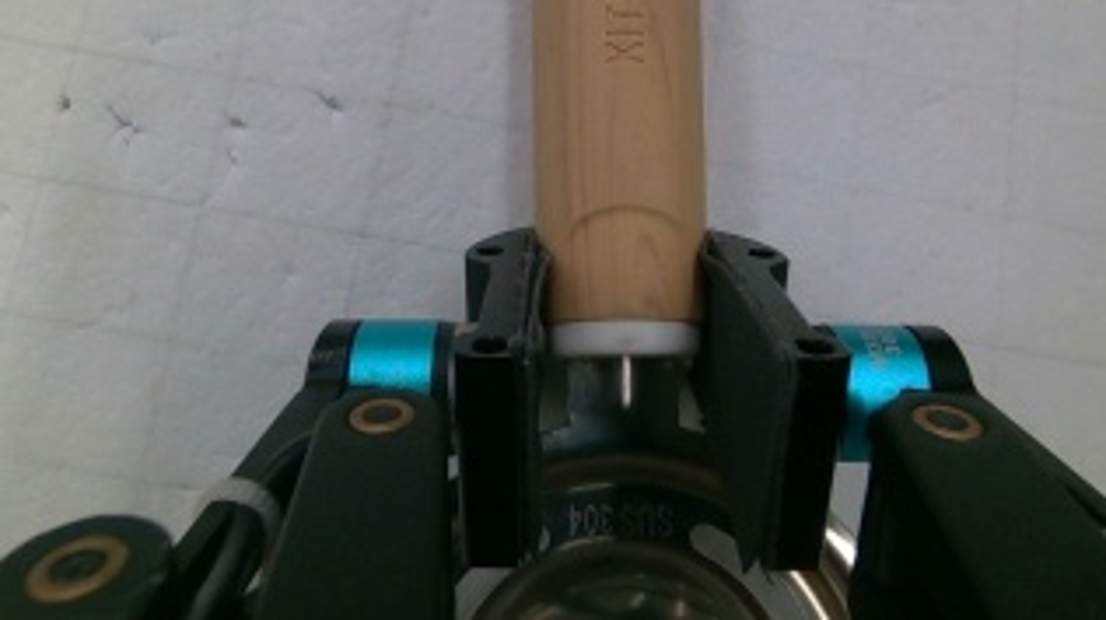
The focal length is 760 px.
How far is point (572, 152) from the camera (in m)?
0.085
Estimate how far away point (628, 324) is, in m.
0.081
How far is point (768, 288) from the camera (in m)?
0.077
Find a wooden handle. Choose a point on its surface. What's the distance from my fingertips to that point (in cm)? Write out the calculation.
Where the fingertips would meet: pixel (610, 309), depth ~ 11.4 cm
Wooden handle: pixel (621, 145), depth ~ 8.3 cm
Ahead = object depth - fingertip depth = 8.3 - 11.4 = -3.1 cm
Right of the fingertips ~ -0.1 cm
Down from the fingertips ~ -2.0 cm
Straight-line distance = sqrt(ahead**2 + right**2 + down**2) = sqrt((-3.1)**2 + (-0.1)**2 + (-2.0)**2) = 3.7 cm
